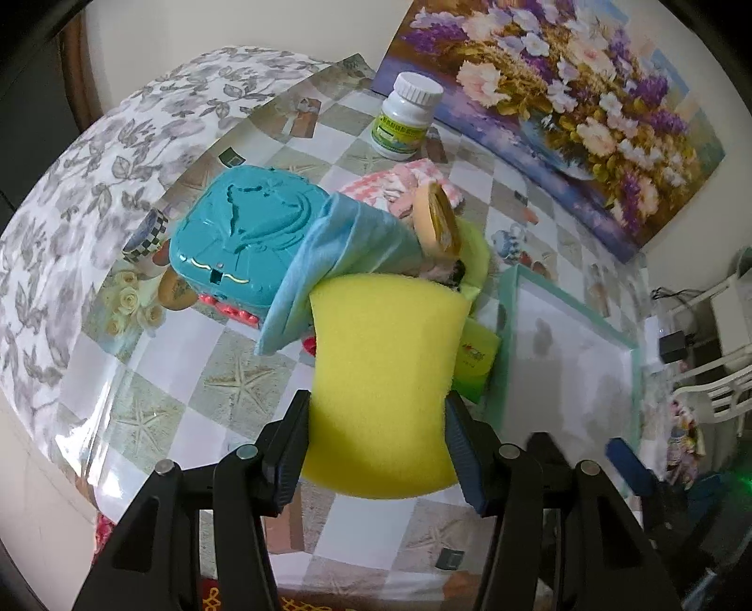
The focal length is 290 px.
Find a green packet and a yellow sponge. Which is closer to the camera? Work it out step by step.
Green packet: at (479, 344), depth ≈ 22.4 cm
Yellow sponge: at (387, 333), depth ≈ 11.9 cm
Comparison: 11.9 < 22.4
Answer: yellow sponge
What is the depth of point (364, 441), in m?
0.105
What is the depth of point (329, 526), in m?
0.168
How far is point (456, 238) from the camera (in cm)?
16.9
